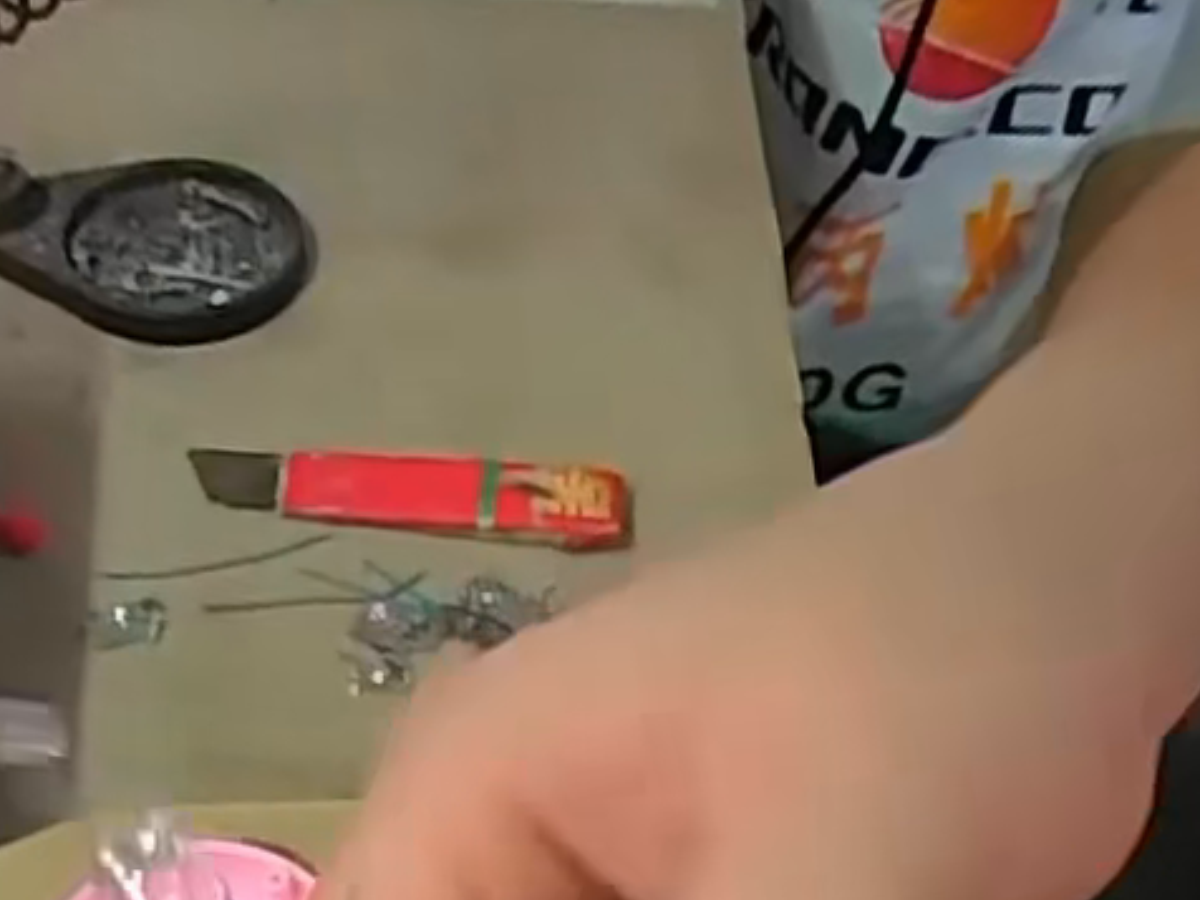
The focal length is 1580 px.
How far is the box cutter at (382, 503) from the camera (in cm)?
38.7
